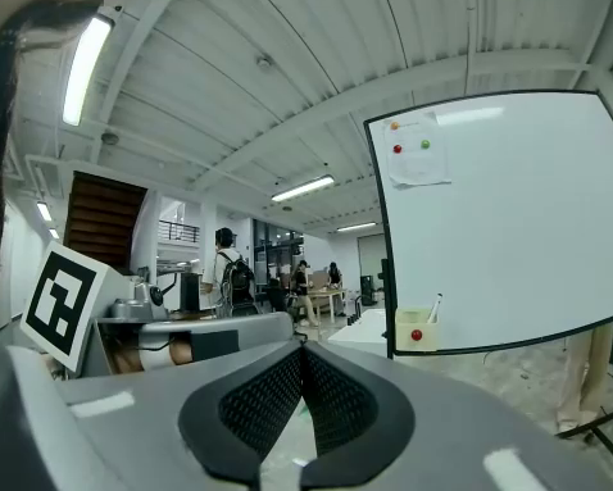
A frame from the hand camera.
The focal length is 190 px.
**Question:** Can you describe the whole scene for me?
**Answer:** This is a wide-angle view of a bright indoor workspace with a white beamed ceiling and long strip lights. A large whiteboard stands on the right, a cube with a black-and-white square marker pattern sits on the left, and a few people are in the background. Dark gripper fingers are visible at the bottom of the view.

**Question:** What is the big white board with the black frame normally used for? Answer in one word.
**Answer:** Writing

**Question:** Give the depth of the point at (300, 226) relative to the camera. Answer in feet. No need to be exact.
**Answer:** The depth is 14ft.

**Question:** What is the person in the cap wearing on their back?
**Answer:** A black backpack

